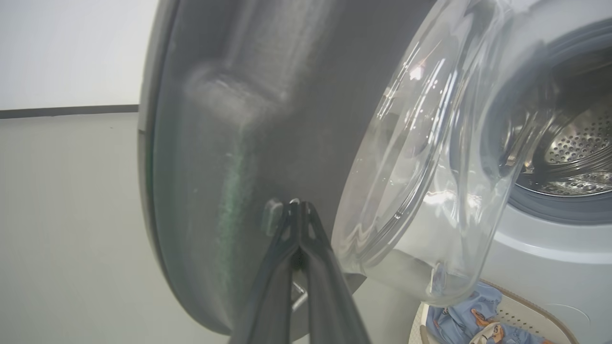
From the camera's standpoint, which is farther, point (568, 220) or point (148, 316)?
point (148, 316)

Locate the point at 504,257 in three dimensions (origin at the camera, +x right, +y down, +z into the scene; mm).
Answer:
(433, 164, 503)

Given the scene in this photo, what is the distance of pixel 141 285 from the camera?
1.880 feet

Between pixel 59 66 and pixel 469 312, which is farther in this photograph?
pixel 59 66

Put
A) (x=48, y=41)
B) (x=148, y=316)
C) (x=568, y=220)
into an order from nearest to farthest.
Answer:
1. (x=568, y=220)
2. (x=148, y=316)
3. (x=48, y=41)

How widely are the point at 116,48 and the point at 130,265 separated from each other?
1090 mm

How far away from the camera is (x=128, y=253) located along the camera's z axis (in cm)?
62.7

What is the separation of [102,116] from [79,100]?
0.404ft

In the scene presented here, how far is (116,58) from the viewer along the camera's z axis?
111.0 centimetres

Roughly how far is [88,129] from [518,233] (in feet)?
5.376

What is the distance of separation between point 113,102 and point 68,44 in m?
0.305

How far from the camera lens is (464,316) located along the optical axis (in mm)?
495

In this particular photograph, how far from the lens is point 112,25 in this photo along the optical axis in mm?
1030

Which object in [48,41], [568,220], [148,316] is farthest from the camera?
[48,41]

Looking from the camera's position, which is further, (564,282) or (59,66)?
(59,66)

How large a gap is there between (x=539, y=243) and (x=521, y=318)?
162mm

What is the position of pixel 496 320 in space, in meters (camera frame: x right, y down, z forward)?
(0.389, 0.283, 0.467)

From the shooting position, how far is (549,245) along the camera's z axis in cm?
44.8

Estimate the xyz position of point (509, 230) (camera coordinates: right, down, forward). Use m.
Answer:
(0.417, 0.097, 0.473)

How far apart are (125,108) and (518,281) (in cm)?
174.7

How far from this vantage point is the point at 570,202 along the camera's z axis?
1.356ft

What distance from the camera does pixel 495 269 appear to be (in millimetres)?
529

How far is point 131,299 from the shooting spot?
1.786 feet
